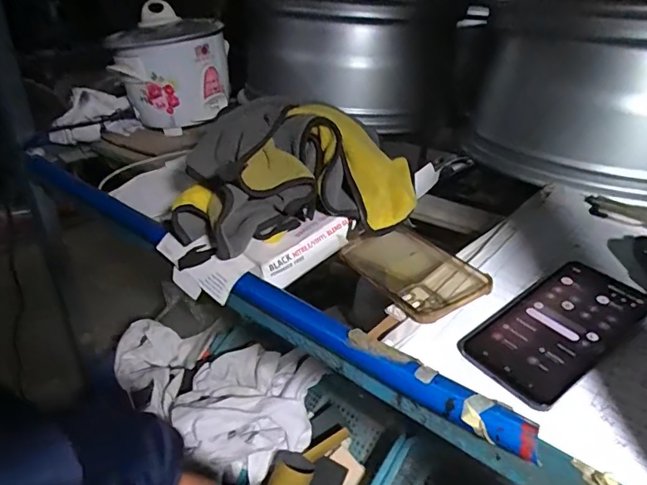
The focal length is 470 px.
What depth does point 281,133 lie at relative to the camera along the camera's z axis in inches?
18.91

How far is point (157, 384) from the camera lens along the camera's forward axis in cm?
93.7

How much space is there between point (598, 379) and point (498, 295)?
106 mm

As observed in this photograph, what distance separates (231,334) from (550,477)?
865 millimetres

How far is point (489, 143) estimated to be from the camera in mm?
871

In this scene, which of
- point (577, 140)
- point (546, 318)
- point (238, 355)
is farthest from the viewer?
point (238, 355)

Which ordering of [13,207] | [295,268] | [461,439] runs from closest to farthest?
[461,439] < [295,268] < [13,207]

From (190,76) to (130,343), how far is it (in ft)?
2.07

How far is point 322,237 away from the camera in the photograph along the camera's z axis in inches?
19.49

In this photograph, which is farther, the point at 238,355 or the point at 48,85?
the point at 48,85

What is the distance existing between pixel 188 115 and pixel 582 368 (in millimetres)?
695

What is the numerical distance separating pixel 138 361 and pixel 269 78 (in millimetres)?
706

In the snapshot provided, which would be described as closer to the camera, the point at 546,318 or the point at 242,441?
the point at 546,318

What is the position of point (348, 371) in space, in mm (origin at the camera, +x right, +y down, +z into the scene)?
(20, 107, 388)

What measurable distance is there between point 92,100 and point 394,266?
59.3 centimetres

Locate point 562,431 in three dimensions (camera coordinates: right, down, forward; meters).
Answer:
(0.163, 0.129, 0.327)

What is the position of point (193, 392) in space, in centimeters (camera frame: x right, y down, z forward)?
(-25.5, 29.2, 89.6)

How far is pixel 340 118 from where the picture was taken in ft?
1.77

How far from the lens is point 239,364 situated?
93.3 centimetres

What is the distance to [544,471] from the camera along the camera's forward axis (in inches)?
11.70

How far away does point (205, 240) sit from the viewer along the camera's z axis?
476mm

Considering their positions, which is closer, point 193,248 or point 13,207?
point 193,248

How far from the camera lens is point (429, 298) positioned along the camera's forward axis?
446 millimetres
